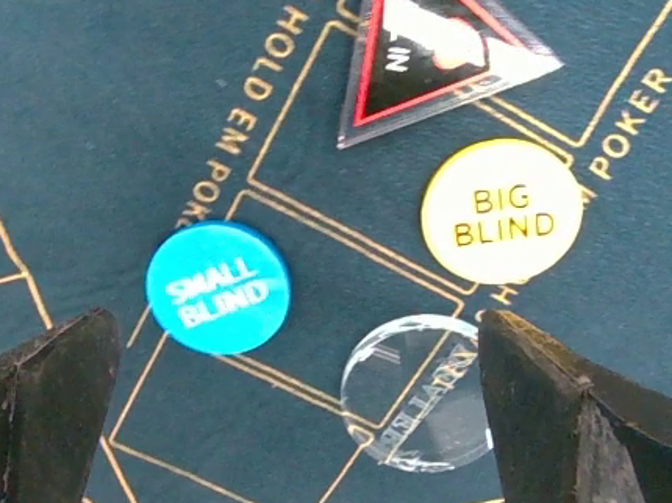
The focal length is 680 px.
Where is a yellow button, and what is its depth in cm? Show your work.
Position in the image: (500, 206)
Endpoints: (421, 211), (582, 211)
Span in the image = 582 − 421 = 161 px
Actual span ≈ 5.2 cm
Depth = focal length × actual span ÷ span in the image = 680 × 5.2 ÷ 161 = 22.0 cm
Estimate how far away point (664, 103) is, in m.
0.212
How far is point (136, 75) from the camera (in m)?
0.216
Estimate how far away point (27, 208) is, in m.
0.236
